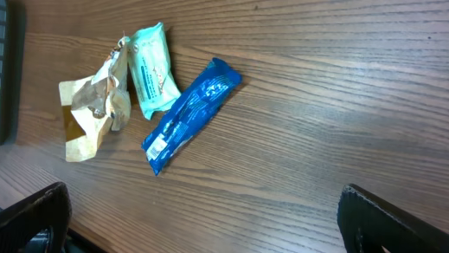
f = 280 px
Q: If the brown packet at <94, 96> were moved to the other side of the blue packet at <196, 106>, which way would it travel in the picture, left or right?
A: right
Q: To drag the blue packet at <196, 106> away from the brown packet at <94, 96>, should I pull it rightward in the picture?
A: yes
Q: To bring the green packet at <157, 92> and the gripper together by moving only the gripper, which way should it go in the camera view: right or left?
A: left
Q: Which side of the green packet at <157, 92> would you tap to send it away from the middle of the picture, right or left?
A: right
